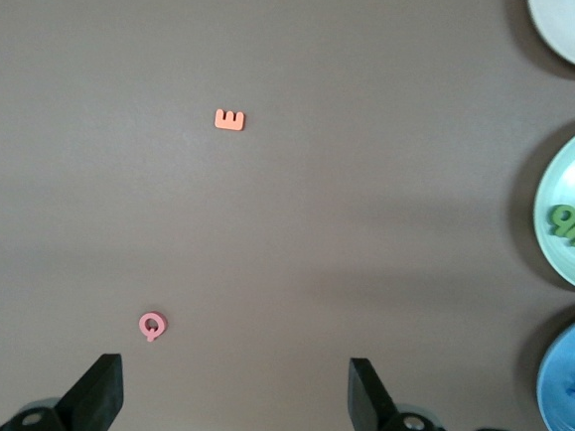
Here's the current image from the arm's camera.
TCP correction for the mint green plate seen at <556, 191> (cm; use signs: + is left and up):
(-33, 8)
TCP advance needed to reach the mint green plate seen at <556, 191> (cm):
26
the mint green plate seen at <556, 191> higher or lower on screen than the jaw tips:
higher
